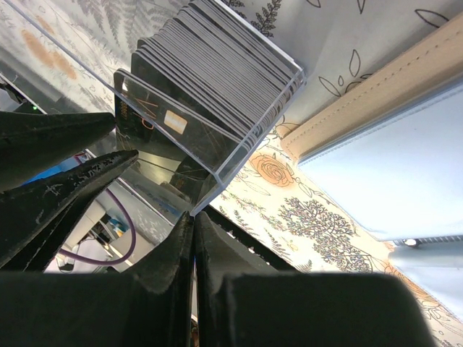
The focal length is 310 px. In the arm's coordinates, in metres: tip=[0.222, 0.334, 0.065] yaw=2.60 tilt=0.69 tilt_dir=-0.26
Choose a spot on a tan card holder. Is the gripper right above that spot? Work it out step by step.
Tan card holder: pixel (461, 46)
Spot straight below the gripper: (264, 134)
Gap right in the image ≈ 0.049 m
Gap up in the image ≈ 0.081 m
Image right, in the arm's axes = (cos(yaw), sin(yaw)) = (cos(2.60), sin(2.60)) = (-0.857, 0.516)
Image up, in the arm's axes = (-sin(yaw), cos(yaw)) = (-0.516, -0.857)
Move = gap right × image right + gap up × image up = 0.049 × (-0.857, 0.516) + 0.081 × (-0.516, -0.857) = (-0.084, -0.044) m
New position = tip + move = (0.222, 0.334) + (-0.084, -0.044) = (0.138, 0.290) m
Length of the move = √((-0.084)² + (-0.044)²) = 0.095 m
Lined up (within 0.02 m)? 0.095 ≥ 0.02, so no
